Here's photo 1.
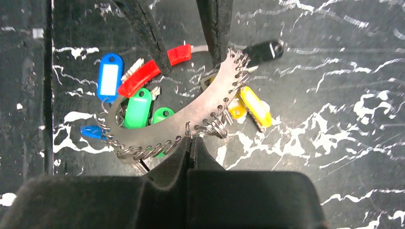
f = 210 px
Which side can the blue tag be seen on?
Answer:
Left.
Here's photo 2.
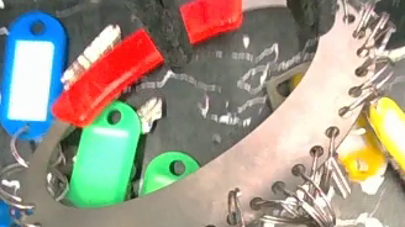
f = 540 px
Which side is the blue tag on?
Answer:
Left.
